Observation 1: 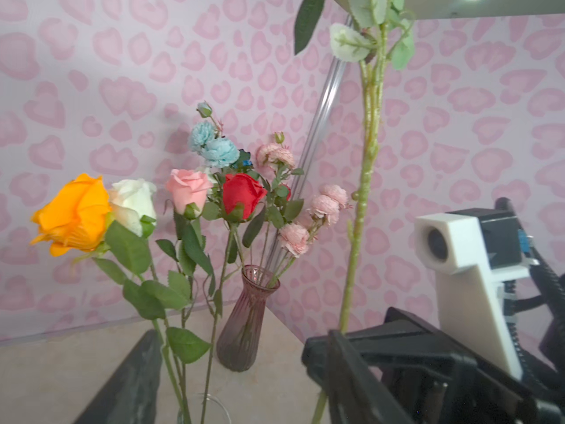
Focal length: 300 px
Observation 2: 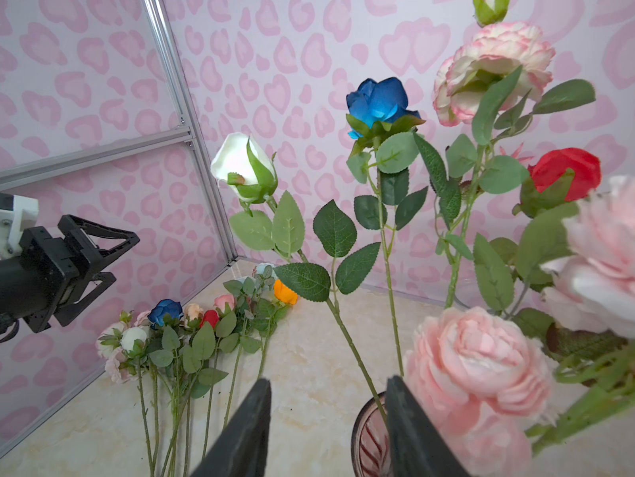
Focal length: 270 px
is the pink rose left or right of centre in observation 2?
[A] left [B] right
B
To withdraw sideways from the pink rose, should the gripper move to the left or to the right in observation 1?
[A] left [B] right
B
